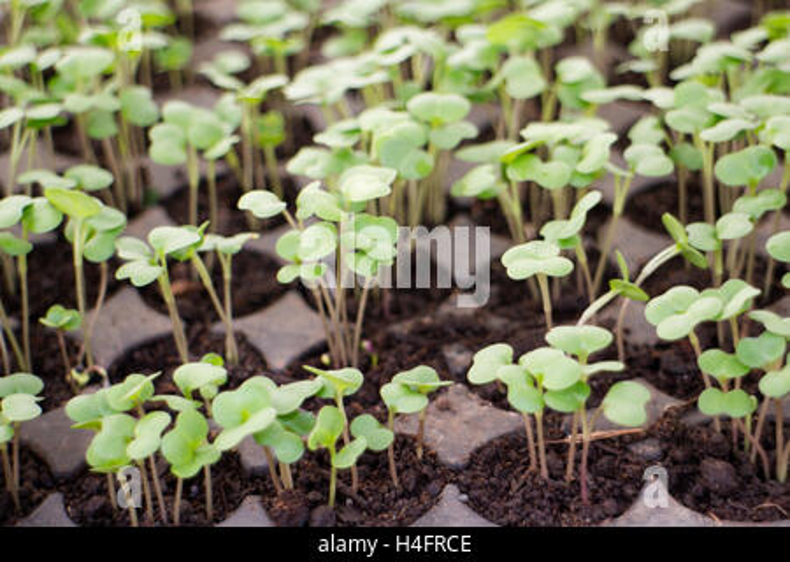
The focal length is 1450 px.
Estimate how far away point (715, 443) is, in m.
0.396
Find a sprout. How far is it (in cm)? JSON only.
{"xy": [325, 241], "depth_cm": 38.9}
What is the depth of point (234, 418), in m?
0.359
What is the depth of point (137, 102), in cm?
48.5
